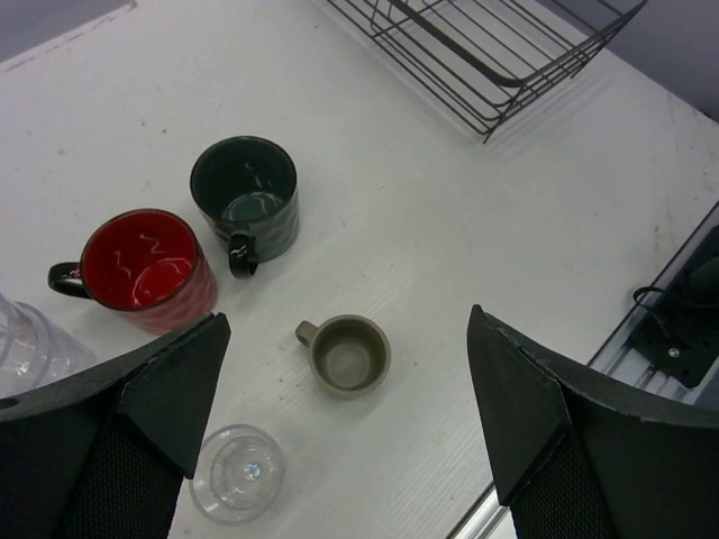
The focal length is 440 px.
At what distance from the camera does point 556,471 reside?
0.094m

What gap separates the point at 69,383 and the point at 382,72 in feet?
1.775

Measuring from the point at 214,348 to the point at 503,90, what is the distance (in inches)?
20.74

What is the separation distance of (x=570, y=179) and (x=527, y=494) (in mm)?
473

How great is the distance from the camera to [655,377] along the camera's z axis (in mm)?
419

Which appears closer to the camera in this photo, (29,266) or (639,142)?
(29,266)

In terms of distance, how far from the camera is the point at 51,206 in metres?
0.441

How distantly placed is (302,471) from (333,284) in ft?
0.556

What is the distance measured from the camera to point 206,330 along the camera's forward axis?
0.135m

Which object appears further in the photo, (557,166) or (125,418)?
(557,166)

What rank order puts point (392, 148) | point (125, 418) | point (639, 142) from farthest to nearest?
1. point (639, 142)
2. point (392, 148)
3. point (125, 418)

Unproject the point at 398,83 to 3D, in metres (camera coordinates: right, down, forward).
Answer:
(0.039, -0.235, 0.542)

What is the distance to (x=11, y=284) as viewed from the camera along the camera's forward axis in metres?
0.406

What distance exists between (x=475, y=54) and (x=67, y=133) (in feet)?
1.642

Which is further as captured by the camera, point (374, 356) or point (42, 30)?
point (42, 30)

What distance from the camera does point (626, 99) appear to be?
565 millimetres

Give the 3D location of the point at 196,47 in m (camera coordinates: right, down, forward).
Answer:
(-0.212, -0.280, 0.539)

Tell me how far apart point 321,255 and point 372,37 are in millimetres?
318

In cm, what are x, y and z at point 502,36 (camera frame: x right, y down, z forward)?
(18.5, -32.2, 59.1)

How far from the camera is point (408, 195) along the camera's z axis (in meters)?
0.479

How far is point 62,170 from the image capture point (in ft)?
1.501

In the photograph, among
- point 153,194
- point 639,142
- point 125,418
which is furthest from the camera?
point 639,142

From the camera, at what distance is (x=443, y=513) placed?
1.182 ft
